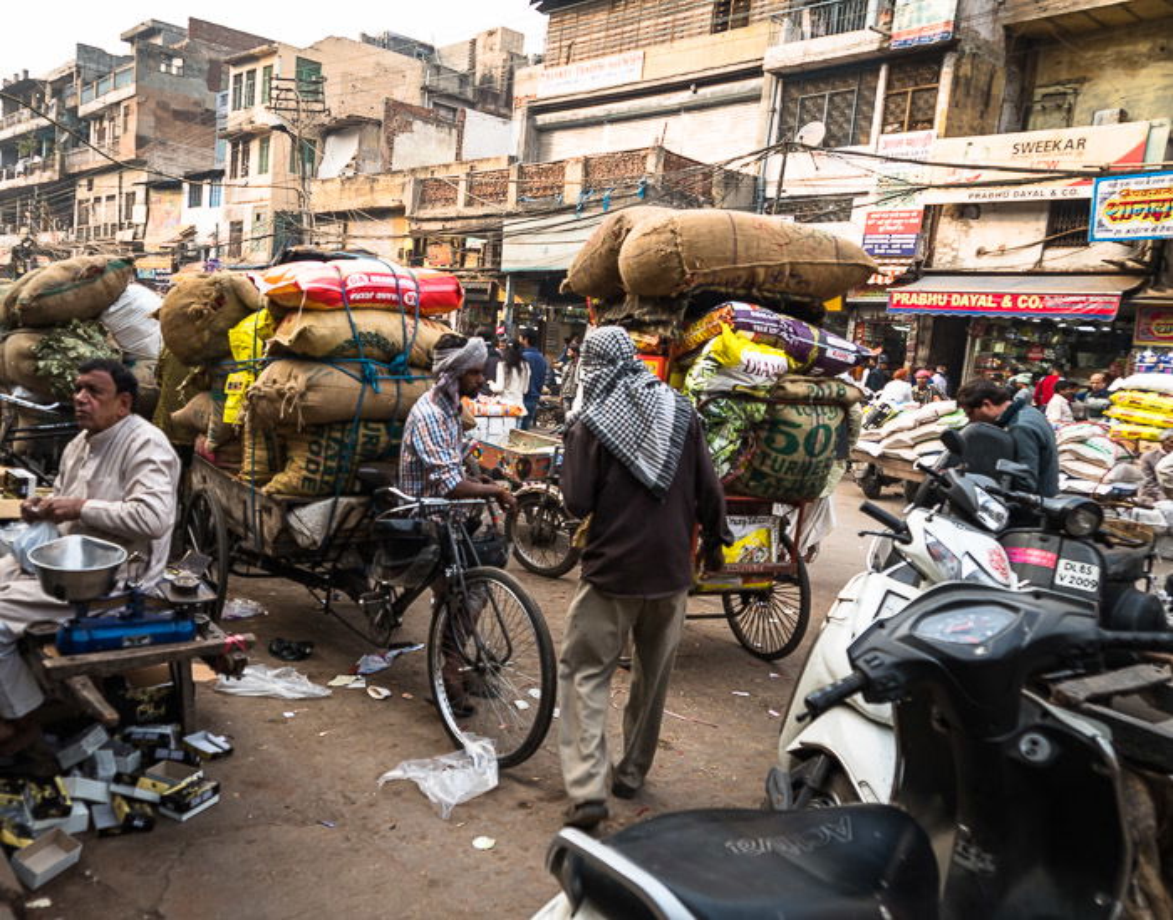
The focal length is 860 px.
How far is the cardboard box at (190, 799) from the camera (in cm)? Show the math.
Endpoints: (162, 814), (219, 783)
True size ≈ 23.8 cm
Size in the image = √((219 - 162)² + (814 - 783)²) = 65 px
Depth = focal length × true size / size in the image = 860 × 23.8 / 65 = 314.9 cm
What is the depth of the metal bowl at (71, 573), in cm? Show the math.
Endpoints: (27, 556), (128, 556)
True size ≈ 35.3 cm
Size in the image = 128 - 27 = 101 px
Depth = focal length × true size / size in the image = 860 × 35.3 / 101 = 300.6 cm
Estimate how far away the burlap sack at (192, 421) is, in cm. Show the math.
Endpoints: (192, 396), (192, 443)
True size ≈ 30.7 cm
Size in the image = 443 - 396 = 47 px
Depth = focal length × true size / size in the image = 860 × 30.7 / 47 = 561.7 cm
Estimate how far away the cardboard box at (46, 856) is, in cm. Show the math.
Endpoints: (16, 878), (75, 837)
True size ≈ 22.7 cm
Size in the image = √((75 - 16)² + (878 - 837)²) = 72 px
Depth = focal length × true size / size in the image = 860 × 22.7 / 72 = 271.1 cm
